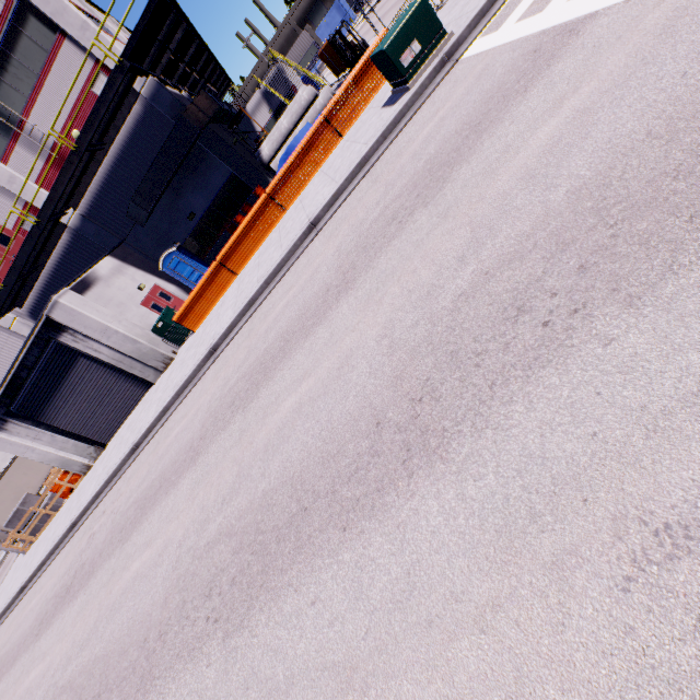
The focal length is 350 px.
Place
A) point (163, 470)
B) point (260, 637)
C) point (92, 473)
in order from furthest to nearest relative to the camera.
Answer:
1. point (92, 473)
2. point (163, 470)
3. point (260, 637)

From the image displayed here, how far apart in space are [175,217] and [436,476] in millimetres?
22112

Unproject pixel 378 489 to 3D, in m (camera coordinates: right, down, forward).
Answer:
(0.27, 1.31, 3.28)

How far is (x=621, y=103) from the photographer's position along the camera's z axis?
3.49 meters

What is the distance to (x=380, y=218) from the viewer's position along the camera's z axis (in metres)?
6.73

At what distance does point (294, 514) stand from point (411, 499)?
170 cm

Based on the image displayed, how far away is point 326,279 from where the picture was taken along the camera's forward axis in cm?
721

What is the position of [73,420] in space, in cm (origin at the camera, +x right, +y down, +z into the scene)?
(-1343, 343, 1702)

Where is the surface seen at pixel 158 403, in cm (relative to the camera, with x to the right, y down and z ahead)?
(-723, 200, 1318)

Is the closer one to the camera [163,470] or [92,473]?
[163,470]

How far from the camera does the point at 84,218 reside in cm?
1911

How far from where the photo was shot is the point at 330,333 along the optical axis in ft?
18.9

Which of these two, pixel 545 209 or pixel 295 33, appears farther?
pixel 295 33

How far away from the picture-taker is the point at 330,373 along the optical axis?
200 inches

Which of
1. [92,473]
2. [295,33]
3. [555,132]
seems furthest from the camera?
[295,33]

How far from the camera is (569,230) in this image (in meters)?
3.16

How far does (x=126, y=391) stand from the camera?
659 inches

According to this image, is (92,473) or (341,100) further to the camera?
(92,473)

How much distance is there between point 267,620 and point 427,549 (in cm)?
204

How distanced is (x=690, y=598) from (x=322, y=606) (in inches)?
102

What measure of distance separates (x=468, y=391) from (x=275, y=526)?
2842 millimetres

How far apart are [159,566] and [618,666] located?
6.83 meters

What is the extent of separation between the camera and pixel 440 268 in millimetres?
4371
